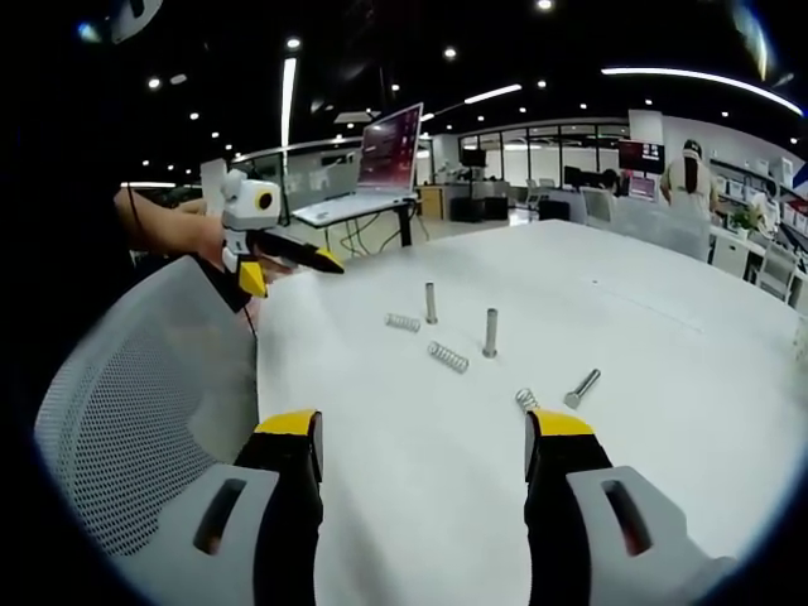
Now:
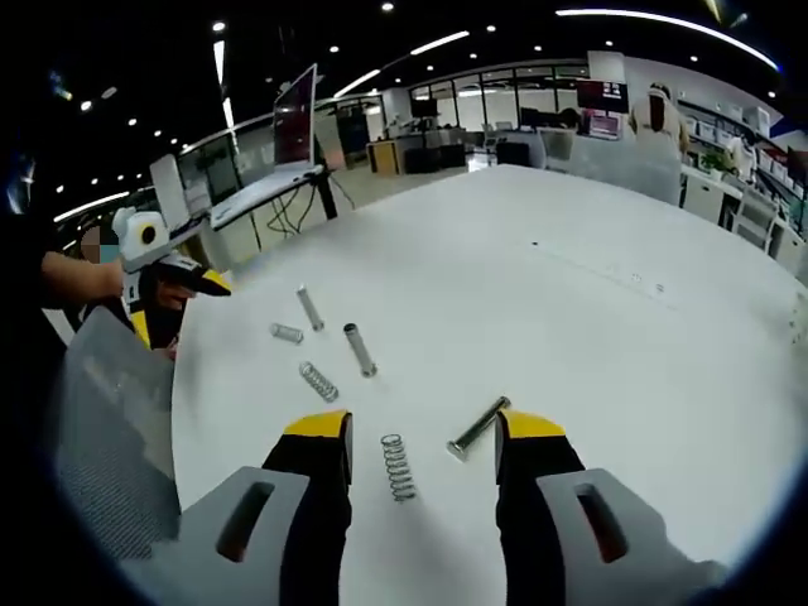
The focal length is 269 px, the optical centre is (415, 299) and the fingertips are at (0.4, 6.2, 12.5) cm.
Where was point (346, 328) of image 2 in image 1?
[486, 312]
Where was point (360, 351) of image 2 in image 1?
[491, 333]
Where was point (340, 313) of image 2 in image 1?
[448, 314]
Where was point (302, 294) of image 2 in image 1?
[429, 287]
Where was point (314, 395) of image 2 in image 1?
[441, 368]
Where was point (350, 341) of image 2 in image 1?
[487, 322]
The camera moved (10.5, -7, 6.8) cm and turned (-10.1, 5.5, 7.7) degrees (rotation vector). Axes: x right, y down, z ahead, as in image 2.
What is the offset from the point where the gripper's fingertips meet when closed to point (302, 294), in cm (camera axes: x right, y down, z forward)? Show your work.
Same point in image 1: (429, 287)
Lens distortion: too large to triangulate
Depth by eye ≈ 28.0 cm
Right of the camera ≈ -12.6 cm
Down from the camera ≈ -0.5 cm
From the fingertips = (right, down, depth) − fingertips = (-12.6, -0.5, 28.0) − (0.4, 6.2, 12.5) = (-13.0, -6.7, 15.5) cm
Is that point where the fingertips would close? no
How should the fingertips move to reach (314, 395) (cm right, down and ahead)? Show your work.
Same point in image 1: (441, 368)
Lens distortion: too large to triangulate
Depth by eye ≈ 23.2 cm
Right of the camera ≈ -9.6 cm
Down from the camera ≈ 9.2 cm
From the fingertips = (right, down, depth) − fingertips = (-9.6, 9.2, 23.2) − (0.4, 6.2, 12.5) = (-10.0, 3.0, 10.7) cm
Is that point where the fingertips would close? no
